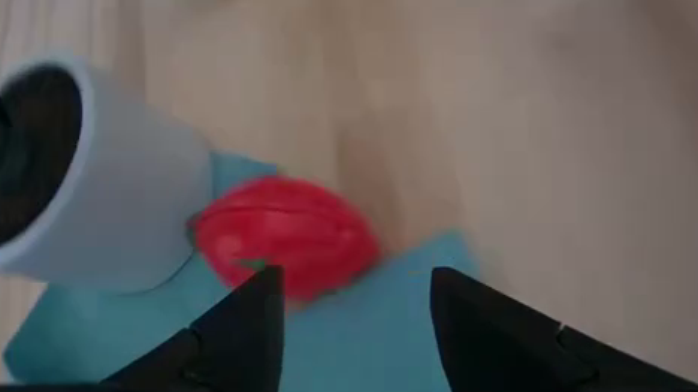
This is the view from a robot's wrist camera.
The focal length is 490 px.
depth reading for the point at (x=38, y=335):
22.8 centimetres.
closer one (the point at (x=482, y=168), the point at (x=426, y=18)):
The point at (x=482, y=168).
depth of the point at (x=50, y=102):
18.6 centimetres.
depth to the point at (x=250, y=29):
26.6 centimetres.
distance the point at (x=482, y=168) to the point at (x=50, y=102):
17.4 centimetres.
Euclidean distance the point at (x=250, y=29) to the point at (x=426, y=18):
9.9 centimetres.
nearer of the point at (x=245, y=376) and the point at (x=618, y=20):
The point at (x=245, y=376).
